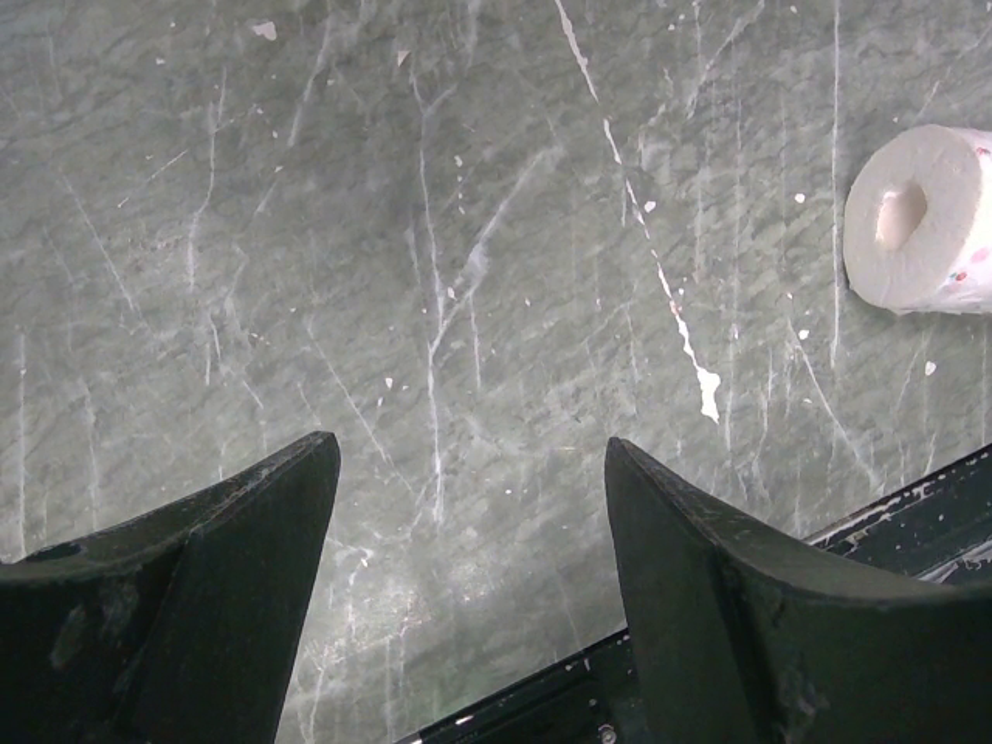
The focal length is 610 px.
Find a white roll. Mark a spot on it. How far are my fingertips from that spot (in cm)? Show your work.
Where the fingertips would meet: pixel (499, 452), depth ≈ 14.9 cm
White roll: pixel (918, 213), depth ≈ 37.4 cm
Forward = object depth - fingertip depth = 37.4 - 14.9 = 22.5 cm
Right of the fingertips ≈ 26.3 cm
Down from the fingertips ≈ -12.0 cm
Total distance = √(forward² + right² + down²) = √(22.5² + 26.3² + (-12.0)²) = 36.6 cm
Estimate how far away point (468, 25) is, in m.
0.38
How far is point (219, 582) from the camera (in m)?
0.09
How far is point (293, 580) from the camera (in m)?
0.12
